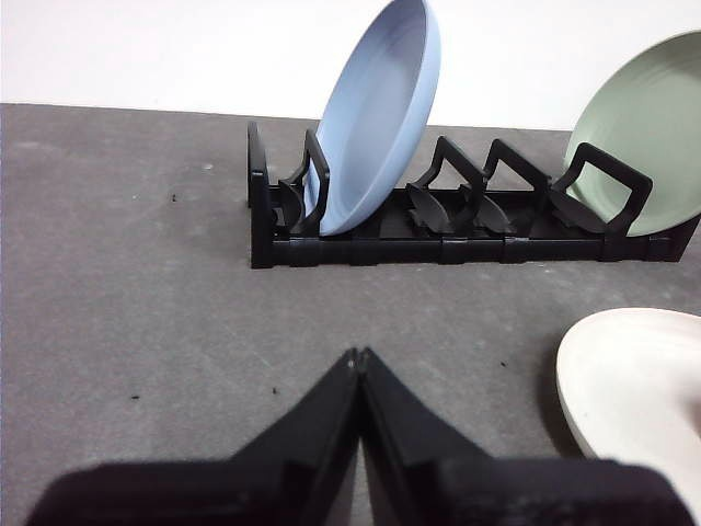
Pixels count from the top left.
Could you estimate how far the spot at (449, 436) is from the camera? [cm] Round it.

~8 centimeters

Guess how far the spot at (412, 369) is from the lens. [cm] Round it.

~31 centimeters

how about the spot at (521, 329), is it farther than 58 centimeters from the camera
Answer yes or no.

No

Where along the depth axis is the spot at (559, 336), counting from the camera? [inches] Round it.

~14 inches

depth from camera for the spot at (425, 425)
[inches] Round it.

~3 inches

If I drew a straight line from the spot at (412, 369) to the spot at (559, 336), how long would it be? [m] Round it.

~0.12 meters

